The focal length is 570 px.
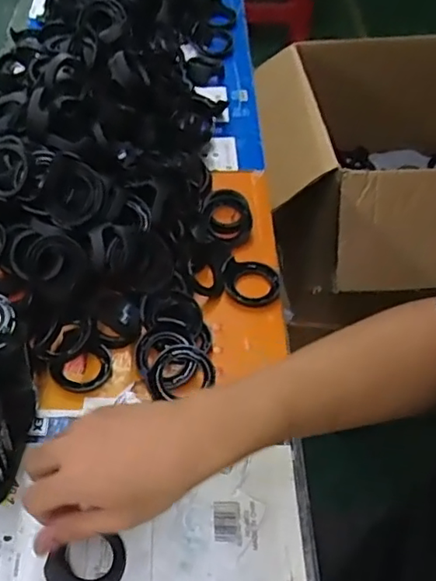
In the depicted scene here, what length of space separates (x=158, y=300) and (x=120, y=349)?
65 millimetres

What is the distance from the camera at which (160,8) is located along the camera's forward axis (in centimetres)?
97.5

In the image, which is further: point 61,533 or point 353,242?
point 353,242

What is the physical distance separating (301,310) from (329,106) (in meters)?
0.42

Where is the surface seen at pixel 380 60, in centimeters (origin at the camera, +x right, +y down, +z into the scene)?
(29.9, -42.2, 118.9)

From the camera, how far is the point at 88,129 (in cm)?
68.9

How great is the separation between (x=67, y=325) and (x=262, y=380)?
0.25m

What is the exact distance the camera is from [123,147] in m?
0.72

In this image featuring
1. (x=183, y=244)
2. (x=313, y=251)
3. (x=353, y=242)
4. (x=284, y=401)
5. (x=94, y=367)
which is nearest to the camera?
(x=284, y=401)

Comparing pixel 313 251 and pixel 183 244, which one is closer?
pixel 183 244

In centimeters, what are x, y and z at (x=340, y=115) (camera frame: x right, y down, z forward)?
(24.5, -35.2, 127.6)

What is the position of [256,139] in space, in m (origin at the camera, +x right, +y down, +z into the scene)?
(0.050, -0.208, 0.854)

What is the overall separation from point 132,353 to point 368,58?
33.52 inches

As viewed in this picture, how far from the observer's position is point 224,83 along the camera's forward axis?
94.4 centimetres

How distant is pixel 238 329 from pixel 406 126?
0.88m

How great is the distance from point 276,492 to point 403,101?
1.01m

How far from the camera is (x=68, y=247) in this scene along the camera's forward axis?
590 mm

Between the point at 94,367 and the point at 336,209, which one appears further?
the point at 336,209

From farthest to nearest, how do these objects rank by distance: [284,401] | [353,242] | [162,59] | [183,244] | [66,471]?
[353,242], [162,59], [183,244], [284,401], [66,471]

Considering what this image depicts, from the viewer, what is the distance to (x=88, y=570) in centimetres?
43.9

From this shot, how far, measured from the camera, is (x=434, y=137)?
4.428ft

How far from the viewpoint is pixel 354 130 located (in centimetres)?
130.9

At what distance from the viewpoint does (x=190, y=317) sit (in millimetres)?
604
